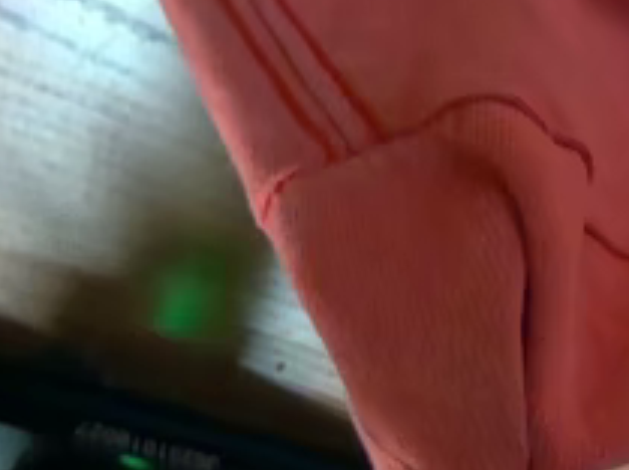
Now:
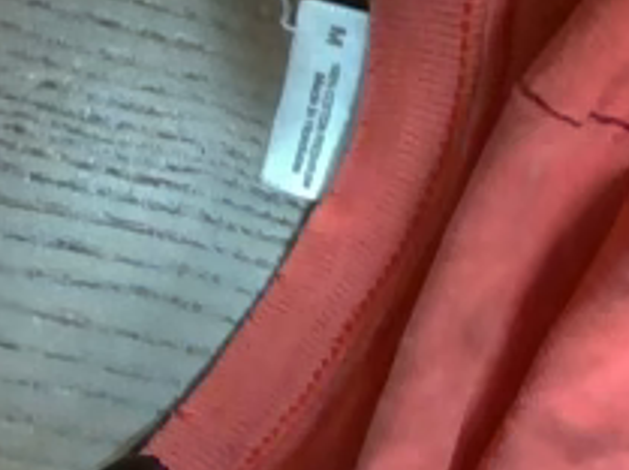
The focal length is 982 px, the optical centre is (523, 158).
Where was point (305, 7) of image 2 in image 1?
out of view
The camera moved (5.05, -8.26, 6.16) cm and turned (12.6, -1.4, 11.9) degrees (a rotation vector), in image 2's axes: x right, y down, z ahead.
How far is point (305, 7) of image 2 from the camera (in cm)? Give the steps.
Same point in image 1: out of view, so can't triangulate
Estimated depth ≈ 15.2 cm
